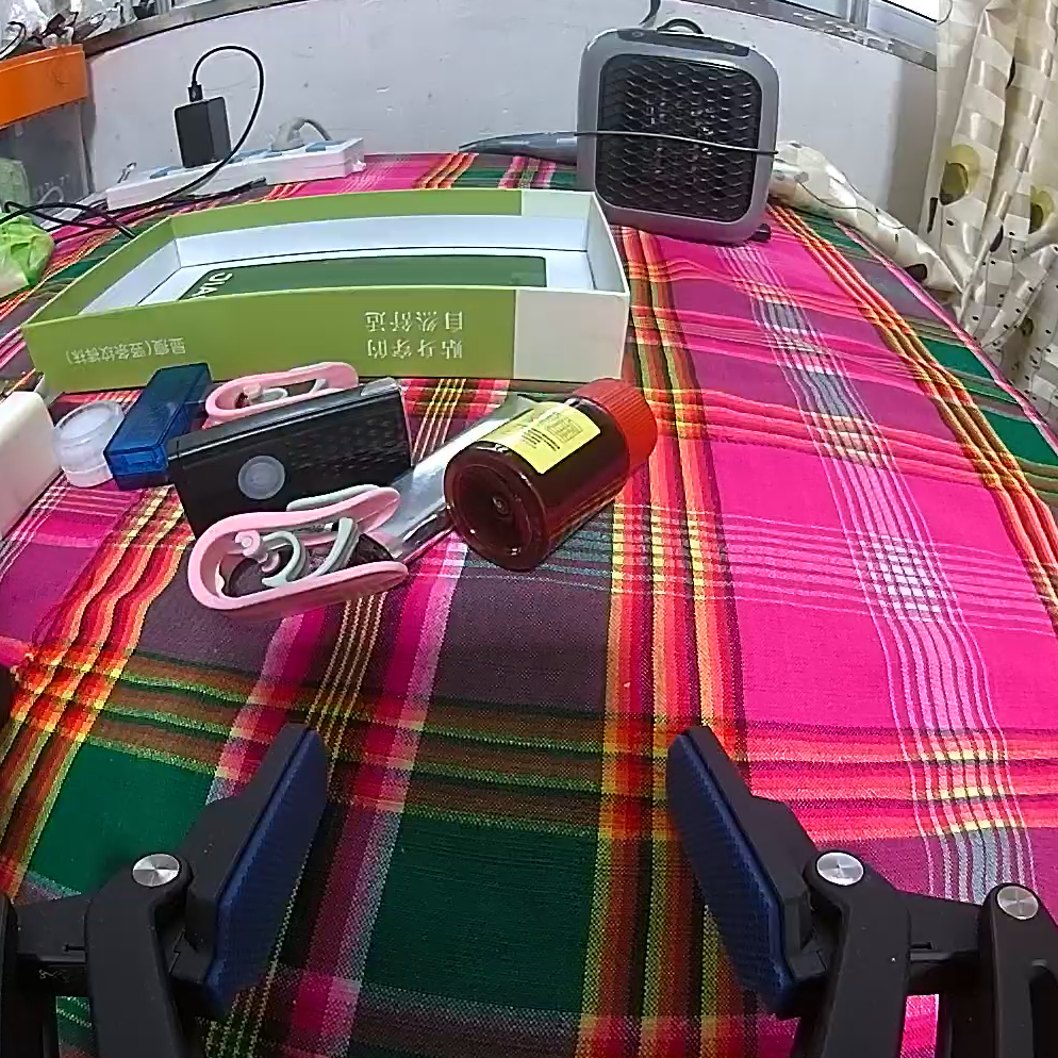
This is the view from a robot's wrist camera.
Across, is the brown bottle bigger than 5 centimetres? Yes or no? no
